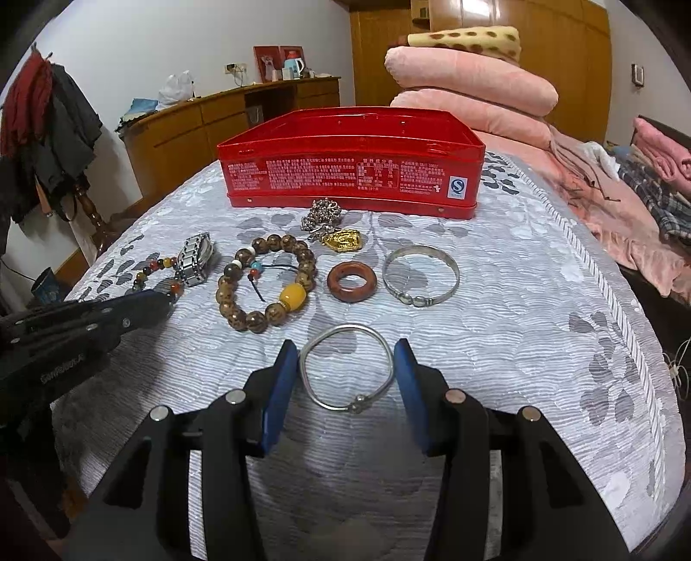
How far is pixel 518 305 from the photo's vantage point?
138 mm

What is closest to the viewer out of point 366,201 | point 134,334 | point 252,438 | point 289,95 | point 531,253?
point 252,438

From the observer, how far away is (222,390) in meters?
0.110

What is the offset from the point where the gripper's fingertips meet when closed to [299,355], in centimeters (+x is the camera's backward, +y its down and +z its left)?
(0.5, -0.1, 2.4)

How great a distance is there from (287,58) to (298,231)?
291.0cm

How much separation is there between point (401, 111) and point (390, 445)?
16.16 inches

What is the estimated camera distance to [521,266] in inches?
6.39

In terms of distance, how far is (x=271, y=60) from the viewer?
1.851m

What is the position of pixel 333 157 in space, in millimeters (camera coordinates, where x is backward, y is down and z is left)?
(-197, -101, 11)

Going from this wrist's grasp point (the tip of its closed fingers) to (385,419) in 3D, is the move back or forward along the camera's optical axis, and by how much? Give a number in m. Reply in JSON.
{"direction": "back", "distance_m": 0.030}

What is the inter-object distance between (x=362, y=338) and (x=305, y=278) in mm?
48

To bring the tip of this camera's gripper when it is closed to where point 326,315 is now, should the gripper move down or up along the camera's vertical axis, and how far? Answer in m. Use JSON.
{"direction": "up", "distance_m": 0.019}

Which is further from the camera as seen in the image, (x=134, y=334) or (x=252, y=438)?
(x=134, y=334)

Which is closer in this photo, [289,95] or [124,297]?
[124,297]

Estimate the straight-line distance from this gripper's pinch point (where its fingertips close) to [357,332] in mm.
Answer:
13

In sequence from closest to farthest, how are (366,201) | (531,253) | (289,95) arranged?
(531,253) → (366,201) → (289,95)

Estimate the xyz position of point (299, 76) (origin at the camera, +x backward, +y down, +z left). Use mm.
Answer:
(-1806, -1838, 416)

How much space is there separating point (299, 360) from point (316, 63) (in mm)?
3551

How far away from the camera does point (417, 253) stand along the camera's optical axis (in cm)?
17.7

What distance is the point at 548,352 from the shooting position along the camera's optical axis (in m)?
0.110

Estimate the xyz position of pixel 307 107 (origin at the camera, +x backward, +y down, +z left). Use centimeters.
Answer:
(-200.8, -159.7, 35.8)

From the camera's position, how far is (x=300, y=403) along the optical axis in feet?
0.348

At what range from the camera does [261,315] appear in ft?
0.441

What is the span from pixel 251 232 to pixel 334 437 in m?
0.173

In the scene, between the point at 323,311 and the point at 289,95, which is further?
the point at 289,95

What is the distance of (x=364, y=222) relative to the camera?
212 millimetres

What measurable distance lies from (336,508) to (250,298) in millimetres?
123
